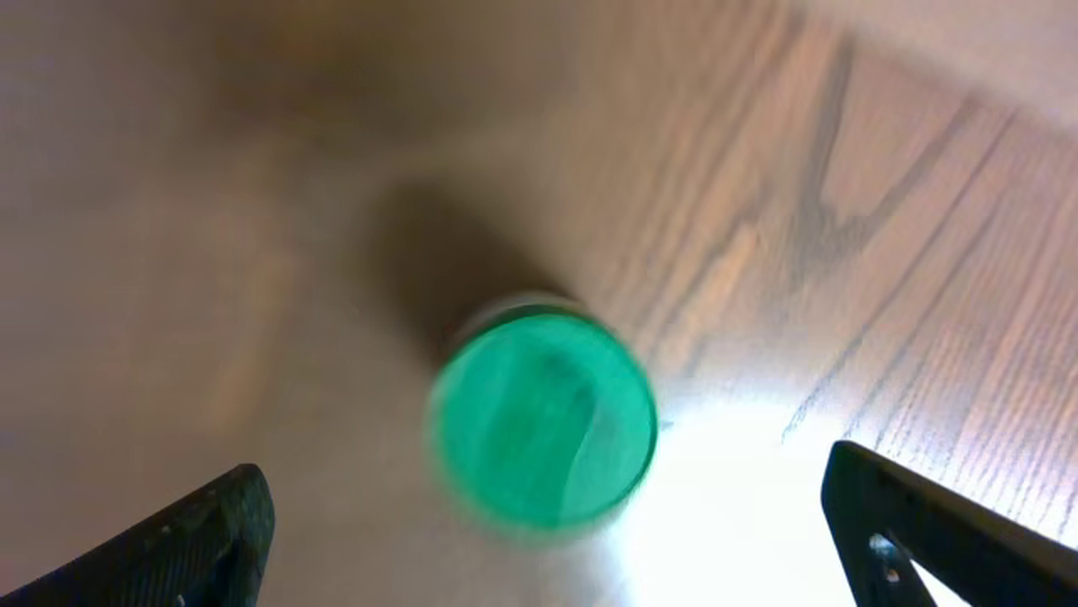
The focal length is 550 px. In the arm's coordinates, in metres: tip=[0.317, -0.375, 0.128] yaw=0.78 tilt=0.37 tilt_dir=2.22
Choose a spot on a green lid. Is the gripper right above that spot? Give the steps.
Green lid: at (544, 422)
Spot straight below the gripper: (524, 418)
Gap right in the image ≈ 0.006 m
Gap up in the image ≈ -0.001 m
Image right, in the arm's axes = (cos(yaw), sin(yaw)) = (cos(0.78), sin(0.78)) = (0.711, 0.703)
Image up, in the arm's axes = (-sin(yaw), cos(yaw)) = (-0.703, 0.711)
Move = gap right × image right + gap up × image up = 0.006 × (0.711, 0.703) + (-0.001) × (-0.703, 0.711) = (0.005, 0.004) m
Target = tip + move = (0.317, -0.375) + (0.005, 0.004) = (0.322, -0.371) m
Length of the move = √(0.005² + 0.004²) = 0.006 m
Lined up (within 0.02 m)? 0.006 < 0.02, so yes
